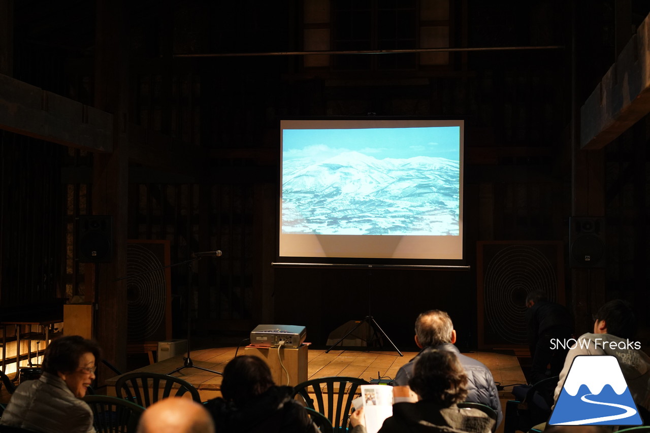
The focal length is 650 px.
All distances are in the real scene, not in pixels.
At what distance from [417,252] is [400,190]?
2.37ft

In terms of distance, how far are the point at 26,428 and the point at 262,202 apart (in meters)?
6.45

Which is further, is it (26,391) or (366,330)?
(366,330)

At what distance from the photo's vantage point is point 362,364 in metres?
6.53

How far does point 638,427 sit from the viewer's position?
8.29 ft

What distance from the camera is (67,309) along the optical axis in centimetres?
617

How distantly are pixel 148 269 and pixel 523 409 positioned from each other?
192 inches

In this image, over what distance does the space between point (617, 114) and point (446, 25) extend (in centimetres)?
404

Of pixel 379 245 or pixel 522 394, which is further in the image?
pixel 379 245

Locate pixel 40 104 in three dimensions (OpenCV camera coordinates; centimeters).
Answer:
(-228, -90, 522)

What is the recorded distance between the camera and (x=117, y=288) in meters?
6.29

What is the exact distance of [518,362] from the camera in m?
6.99

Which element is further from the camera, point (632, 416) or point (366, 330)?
point (366, 330)

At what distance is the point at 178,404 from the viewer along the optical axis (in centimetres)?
156

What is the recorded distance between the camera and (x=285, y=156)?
24.6 ft

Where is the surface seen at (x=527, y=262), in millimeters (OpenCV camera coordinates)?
(2499, 569, 8016)

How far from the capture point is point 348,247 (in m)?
7.46

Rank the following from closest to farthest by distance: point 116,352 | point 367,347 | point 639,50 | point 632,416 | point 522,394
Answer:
point 632,416, point 639,50, point 522,394, point 116,352, point 367,347

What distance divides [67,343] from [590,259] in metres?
4.90

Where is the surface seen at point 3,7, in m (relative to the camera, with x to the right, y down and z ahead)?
(-2.44, -1.59, 4.94)

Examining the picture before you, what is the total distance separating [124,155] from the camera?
6.46m

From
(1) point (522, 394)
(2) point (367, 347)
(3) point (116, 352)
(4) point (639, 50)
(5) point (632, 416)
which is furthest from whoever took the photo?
(2) point (367, 347)

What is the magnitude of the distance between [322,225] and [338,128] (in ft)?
3.69
